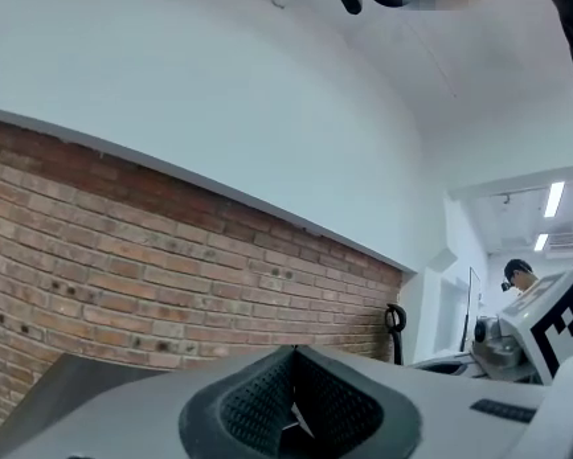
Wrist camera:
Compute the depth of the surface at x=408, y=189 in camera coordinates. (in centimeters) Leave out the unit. 139
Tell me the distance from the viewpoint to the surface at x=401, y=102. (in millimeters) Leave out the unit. 1739
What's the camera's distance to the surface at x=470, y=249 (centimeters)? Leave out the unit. 259
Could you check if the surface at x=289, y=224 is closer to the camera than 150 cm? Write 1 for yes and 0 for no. 1
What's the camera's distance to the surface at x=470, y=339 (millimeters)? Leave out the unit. 1684
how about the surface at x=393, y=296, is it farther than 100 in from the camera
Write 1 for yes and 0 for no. 0
